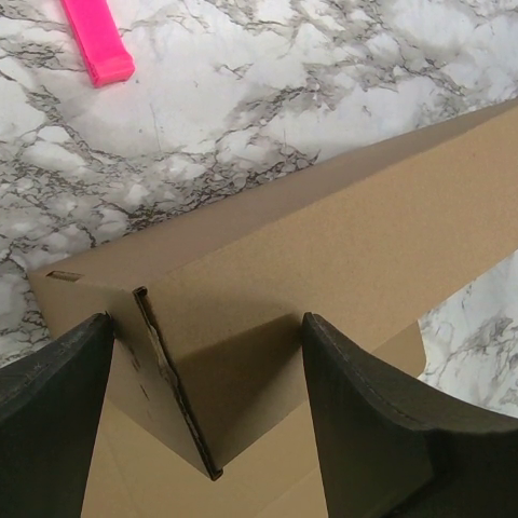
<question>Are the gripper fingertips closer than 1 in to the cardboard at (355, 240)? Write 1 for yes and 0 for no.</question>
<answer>0</answer>
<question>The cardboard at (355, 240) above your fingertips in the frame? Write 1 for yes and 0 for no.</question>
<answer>1</answer>
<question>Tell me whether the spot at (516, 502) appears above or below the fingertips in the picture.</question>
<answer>below</answer>
